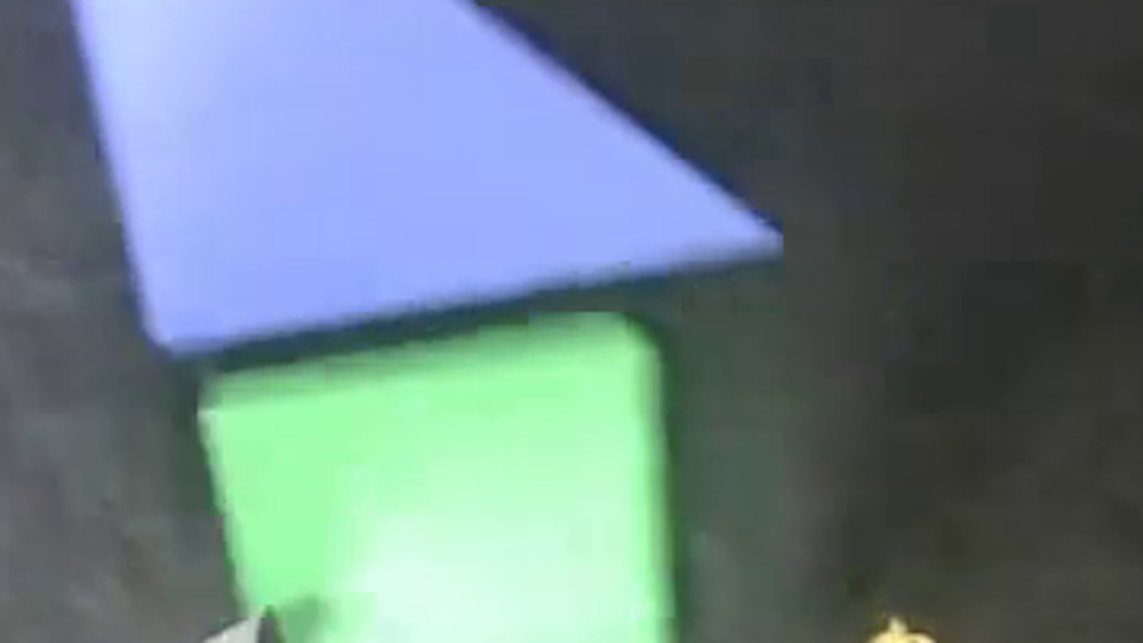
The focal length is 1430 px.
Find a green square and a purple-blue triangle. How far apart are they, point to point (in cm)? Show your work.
Green square: pixel (440, 514), depth ≈ 12.5 cm
Purple-blue triangle: pixel (313, 116), depth ≈ 11.2 cm
Difference in the image plane ≈ 3.3 cm
Depth difference = 12.5 − 11.2 = 1.3 cm
Straight-line distance = √(difference in the image plane² + depth difference²) = √(3.3² + 1.3²) = 3.5 cm
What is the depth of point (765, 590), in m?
0.14
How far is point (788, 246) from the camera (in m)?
0.12
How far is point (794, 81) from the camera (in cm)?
11.7
